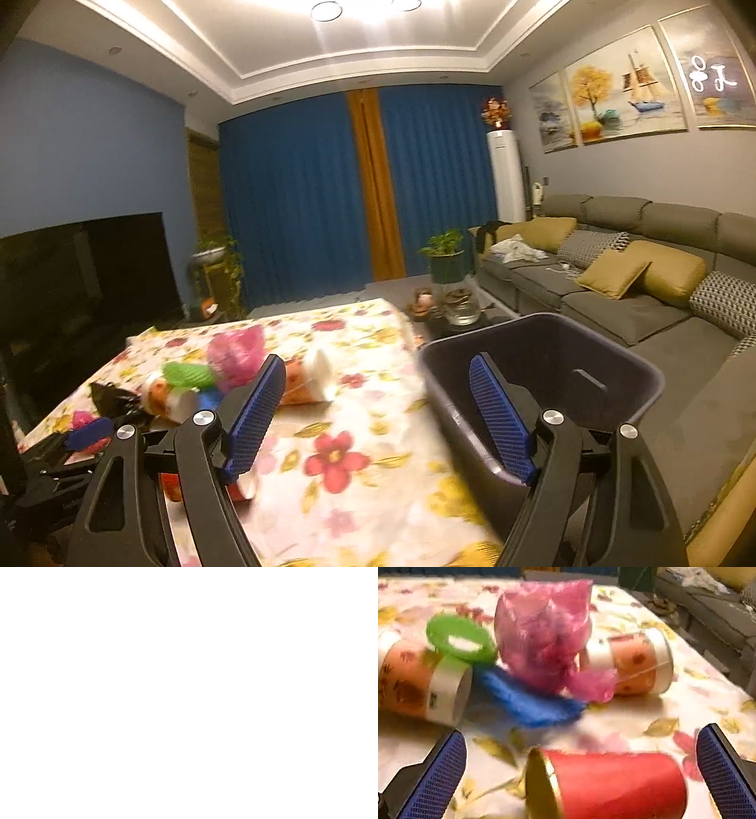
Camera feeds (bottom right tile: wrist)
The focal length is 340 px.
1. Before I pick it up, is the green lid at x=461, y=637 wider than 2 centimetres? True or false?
true
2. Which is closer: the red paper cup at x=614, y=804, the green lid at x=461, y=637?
the red paper cup
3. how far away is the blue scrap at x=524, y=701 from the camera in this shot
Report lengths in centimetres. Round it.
26 centimetres
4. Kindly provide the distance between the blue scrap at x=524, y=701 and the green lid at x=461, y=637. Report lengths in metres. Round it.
0.07 metres
